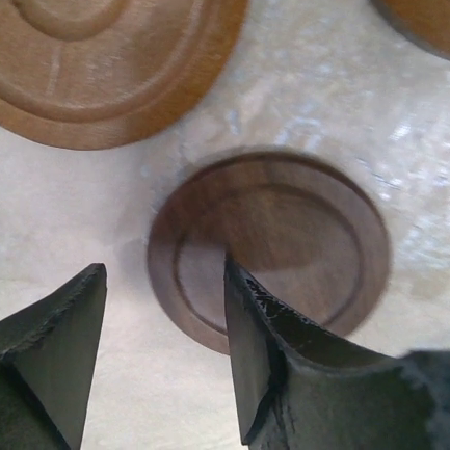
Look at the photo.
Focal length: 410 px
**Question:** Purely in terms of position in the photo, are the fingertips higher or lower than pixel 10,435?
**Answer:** Higher.

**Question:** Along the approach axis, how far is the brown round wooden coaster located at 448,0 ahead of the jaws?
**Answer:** 3.0 centimeters.

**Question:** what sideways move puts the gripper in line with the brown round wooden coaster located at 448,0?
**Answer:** Right 7.8 centimeters.

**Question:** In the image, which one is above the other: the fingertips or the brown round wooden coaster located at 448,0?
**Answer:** The brown round wooden coaster located at 448,0.

